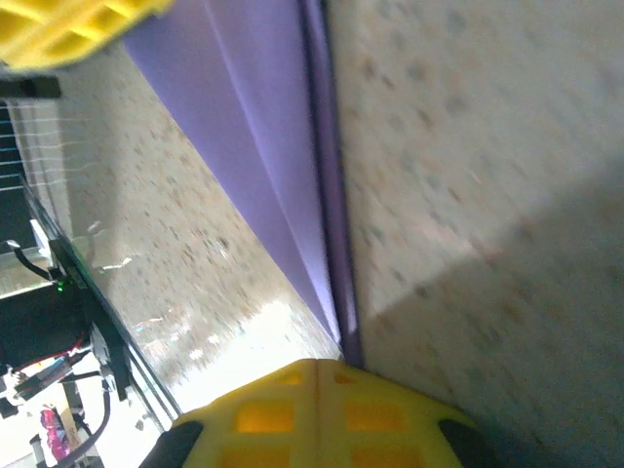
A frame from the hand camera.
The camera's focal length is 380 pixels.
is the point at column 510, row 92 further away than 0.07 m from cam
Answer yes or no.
No
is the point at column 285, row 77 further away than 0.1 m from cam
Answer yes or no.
No
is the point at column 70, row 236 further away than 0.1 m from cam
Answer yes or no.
Yes
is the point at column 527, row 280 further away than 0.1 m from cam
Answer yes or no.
No
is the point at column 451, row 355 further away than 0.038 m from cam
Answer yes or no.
Yes
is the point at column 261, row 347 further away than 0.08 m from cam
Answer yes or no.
Yes
